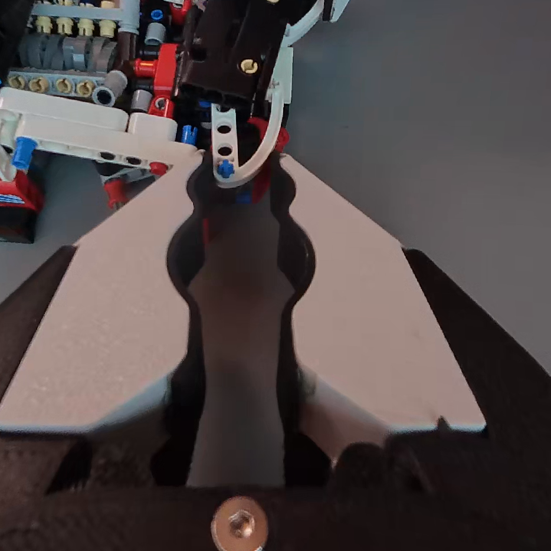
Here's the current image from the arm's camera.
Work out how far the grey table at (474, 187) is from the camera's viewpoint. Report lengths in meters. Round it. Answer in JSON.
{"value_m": 0.19}
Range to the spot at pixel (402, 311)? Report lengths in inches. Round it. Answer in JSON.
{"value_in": 3}
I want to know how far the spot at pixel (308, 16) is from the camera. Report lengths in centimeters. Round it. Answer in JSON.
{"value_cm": 16}
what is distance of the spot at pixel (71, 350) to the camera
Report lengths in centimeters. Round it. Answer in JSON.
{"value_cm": 7}
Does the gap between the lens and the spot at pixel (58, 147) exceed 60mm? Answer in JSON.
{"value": true}
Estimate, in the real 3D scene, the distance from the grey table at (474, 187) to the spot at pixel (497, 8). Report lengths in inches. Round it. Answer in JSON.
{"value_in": 4}
